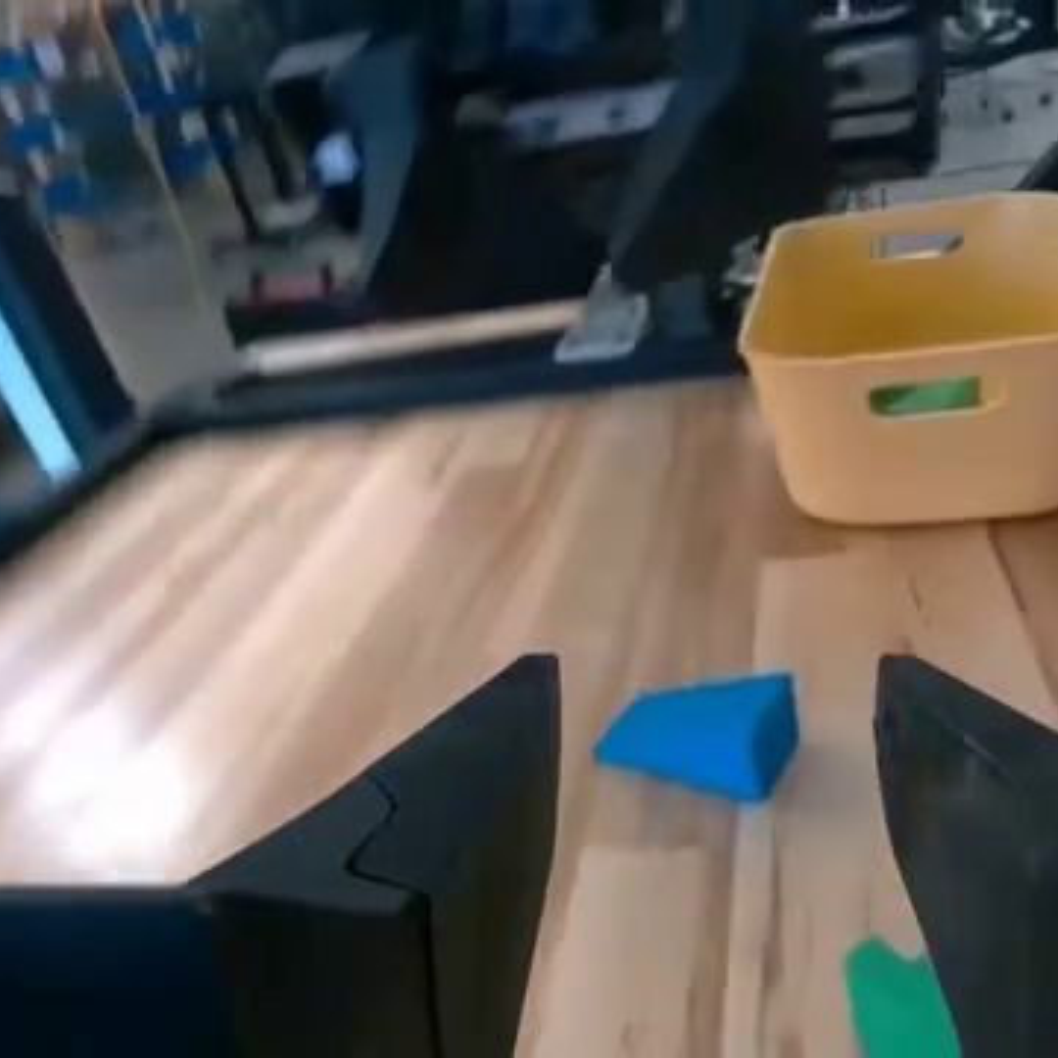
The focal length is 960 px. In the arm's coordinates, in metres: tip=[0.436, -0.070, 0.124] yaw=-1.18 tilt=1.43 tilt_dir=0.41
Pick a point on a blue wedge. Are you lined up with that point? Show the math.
Blue wedge: at (700, 739)
Spot straight below the gripper: below the picture
Error right in the picture ≈ -0.014 m
Error up in the picture ≈ 0.127 m
Picture right, in the arm's axes = (cos(yaw), sin(yaw)) = (cos(-1.18), sin(-1.18)) = (0.381, -0.925)
Picture up, in the arm's axes = (-sin(yaw), cos(yaw)) = (0.925, 0.381)
Move = error right × picture right + error up × picture up = -0.014 × (0.381, -0.925) + 0.127 × (0.925, 0.381) = (0.112, 0.061) m
Target = tip + move = (0.436, -0.070) + (0.112, 0.061) = (0.548, -0.009) m
Length of the move = √(0.112² + 0.061²) = 0.128 m
Lined up (within 0.02 m)? 0.128 ≥ 0.02, so no
